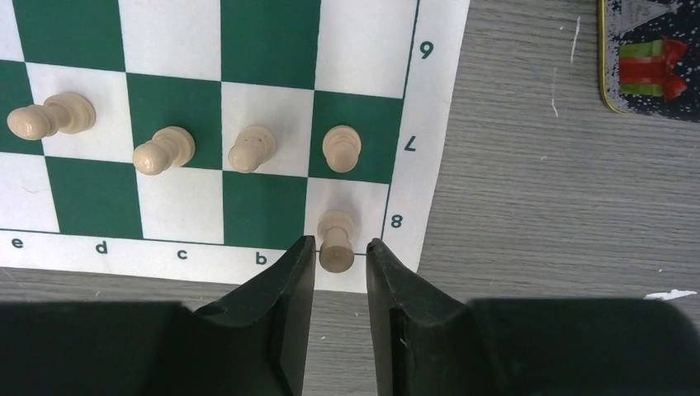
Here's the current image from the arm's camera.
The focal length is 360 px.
**Question:** In order to align with the board at [210, 66], should the arm translate left or right?
A) right
B) left
**Answer:** B)

**Question:** How far away along the pointing direction is the pale pawn at [64, 115] from the gripper fingertips?
**Answer:** 1.1 inches

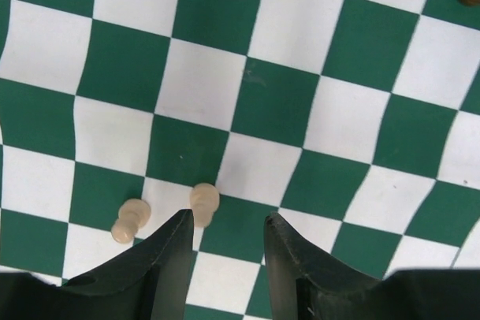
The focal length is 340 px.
**Question:** In order to align with the board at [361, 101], should the arm translate left or right?
A) right
B) left
**Answer:** A)

**Question:** How far away along the pointing direction is the board from the gripper fingertips?
A) 0.4 inches
B) 2.2 inches
C) 0.7 inches
D) 1.2 inches
**Answer:** B)

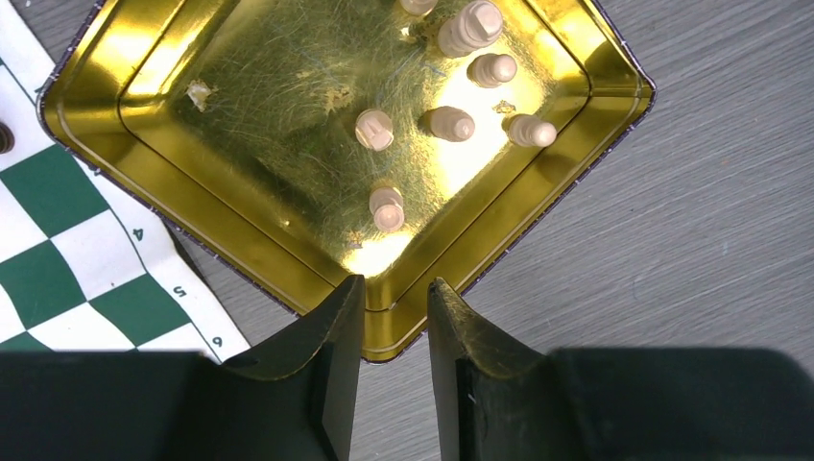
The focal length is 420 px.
**Question:** In order to align with the gold tray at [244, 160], should the arm translate left or right?
A) left
B) right
**Answer:** A)

**Question:** How far away along the pointing direction is the gold tray from the gripper fingertips?
A) 3.1 inches
B) 1.5 inches
**Answer:** A)

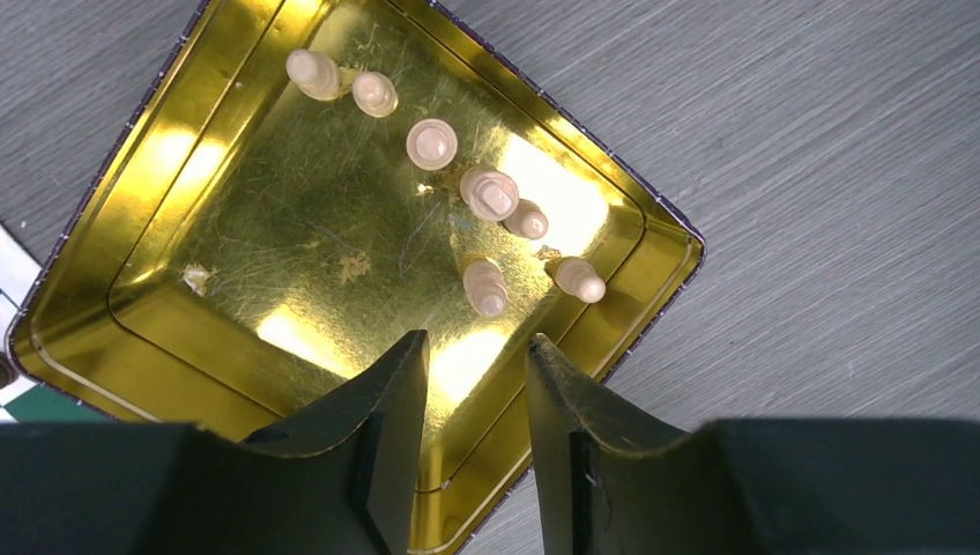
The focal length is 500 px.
**Question:** In order to align with the gold tray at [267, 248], should the arm translate left or right?
A) left
B) right
**Answer:** A)

**Question:** How far away along the pointing direction is the gold tray from the gripper fingertips?
A) 1.2 inches
B) 0.6 inches
C) 5.0 inches
D) 2.4 inches
**Answer:** D)

